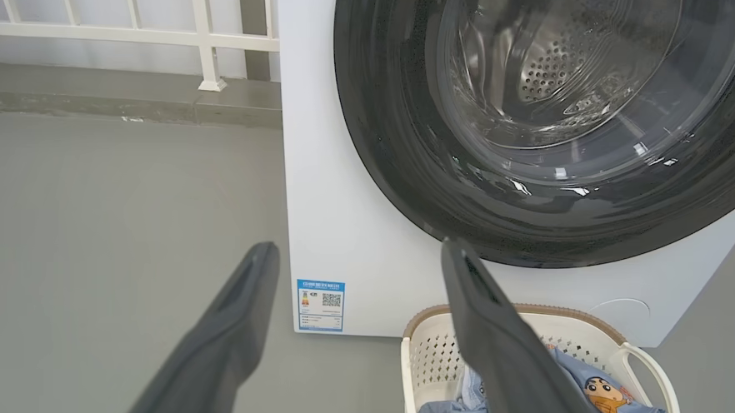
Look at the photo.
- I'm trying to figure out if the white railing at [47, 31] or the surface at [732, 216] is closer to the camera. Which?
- the surface at [732, 216]
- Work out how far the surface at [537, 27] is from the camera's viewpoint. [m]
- 0.412 m
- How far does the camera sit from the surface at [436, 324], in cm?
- 53.9 cm
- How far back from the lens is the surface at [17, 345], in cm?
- 58.7 cm
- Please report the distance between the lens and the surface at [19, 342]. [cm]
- 59.2 cm
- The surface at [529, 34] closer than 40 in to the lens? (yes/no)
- yes
